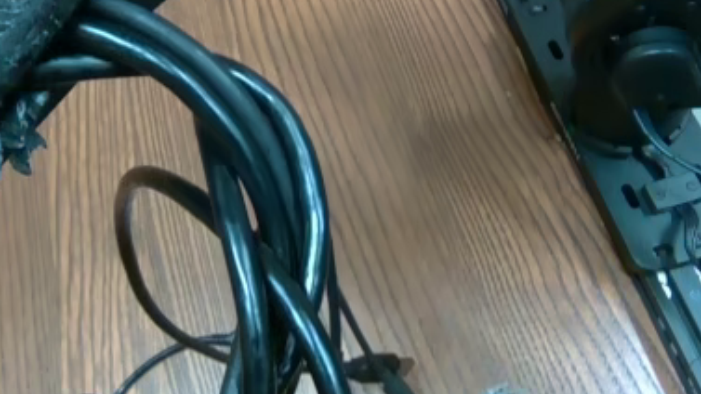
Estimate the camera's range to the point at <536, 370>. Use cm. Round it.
36 cm
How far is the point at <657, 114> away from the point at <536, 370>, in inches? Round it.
6 in
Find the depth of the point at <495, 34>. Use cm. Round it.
45 cm
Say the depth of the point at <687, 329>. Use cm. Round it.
34 cm
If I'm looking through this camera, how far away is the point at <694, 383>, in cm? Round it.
33 cm
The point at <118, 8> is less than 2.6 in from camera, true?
No
